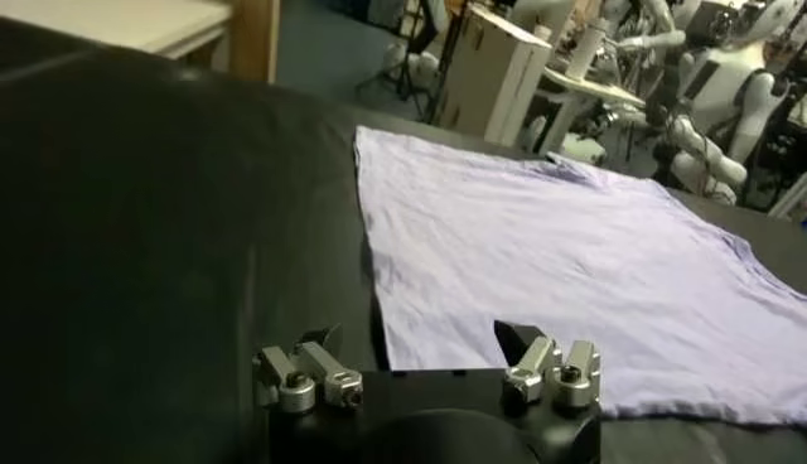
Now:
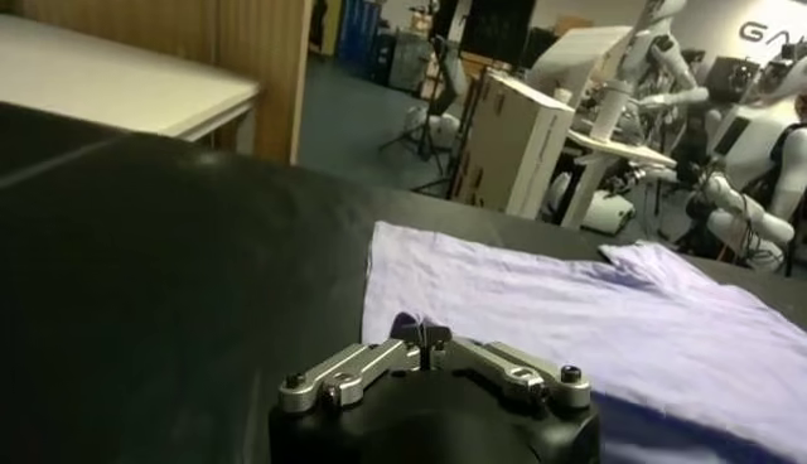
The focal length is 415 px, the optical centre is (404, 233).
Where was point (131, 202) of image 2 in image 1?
[118, 109]
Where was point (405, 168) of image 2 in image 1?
[384, 106]
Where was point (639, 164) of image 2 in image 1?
[613, 107]
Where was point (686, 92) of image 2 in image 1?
[664, 35]
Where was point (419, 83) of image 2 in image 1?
[398, 19]
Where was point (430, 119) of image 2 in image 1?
[409, 57]
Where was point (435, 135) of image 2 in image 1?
[414, 74]
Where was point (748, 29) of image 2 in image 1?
out of view
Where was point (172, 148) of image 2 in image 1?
[150, 62]
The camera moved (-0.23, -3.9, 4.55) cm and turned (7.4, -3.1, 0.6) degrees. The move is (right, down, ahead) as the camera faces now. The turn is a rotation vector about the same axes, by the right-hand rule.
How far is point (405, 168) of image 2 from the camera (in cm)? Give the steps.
Match in image 1: (384, 106)
Lens distortion: small
Corrected for the turn = (384, 106) rotated by (-7.4, 3.1, -0.6) degrees = (406, 163)
Parallax in y = 163 − 168 = -5 px, too small to triangulate
Estimated depth ≈ 316.0 cm
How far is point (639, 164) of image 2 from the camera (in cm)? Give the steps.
Match in image 1: (613, 107)
Lens distortion: small
Corrected for the turn = (613, 107) rotated by (-7.4, 3.1, -0.6) degrees = (634, 159)
Parallax in x = 634 − 639 = -5 px, too small to triangulate
Estimated depth ≈ 212.6 cm
